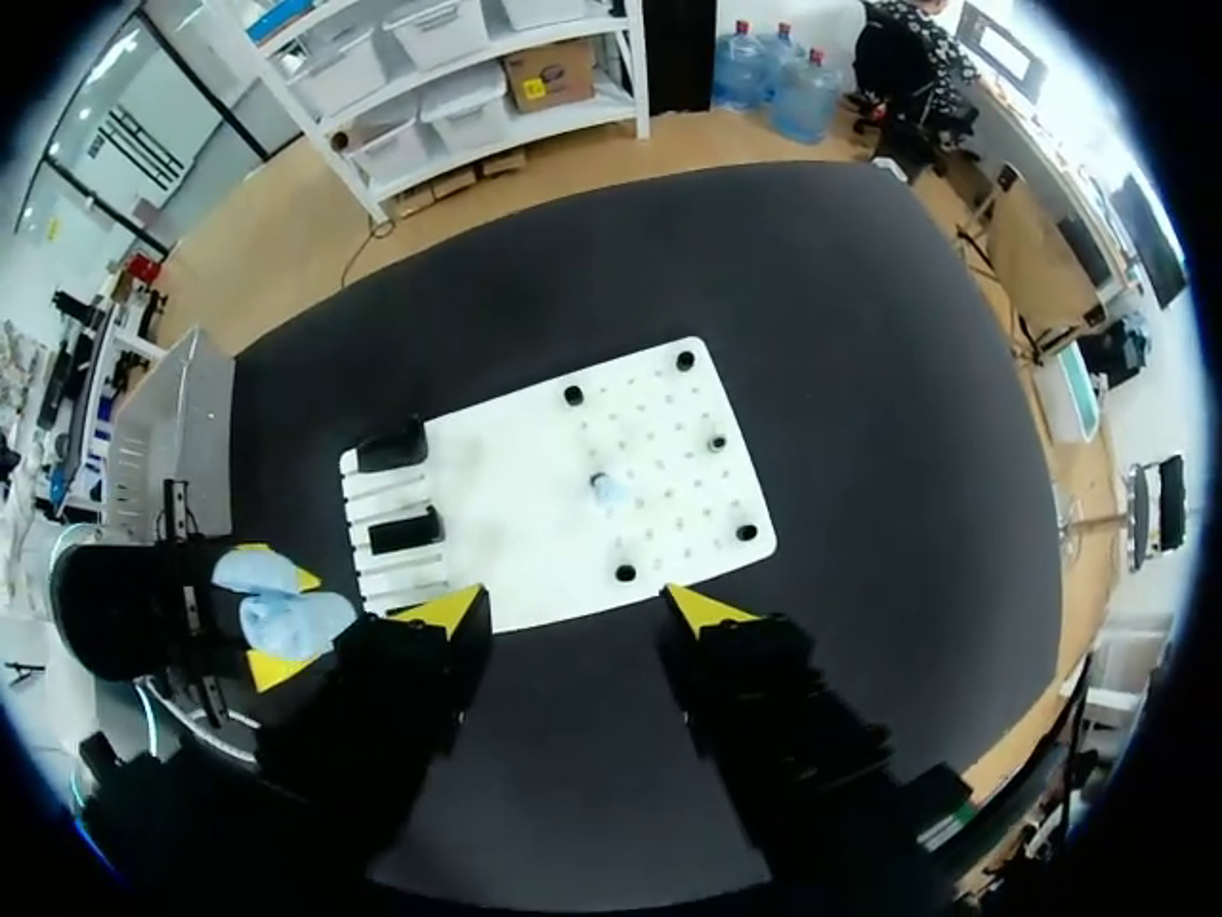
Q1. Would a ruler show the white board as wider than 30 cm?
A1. nope

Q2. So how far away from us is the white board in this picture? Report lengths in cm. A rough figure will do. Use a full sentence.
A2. From the lens, the white board is about 25 cm away.

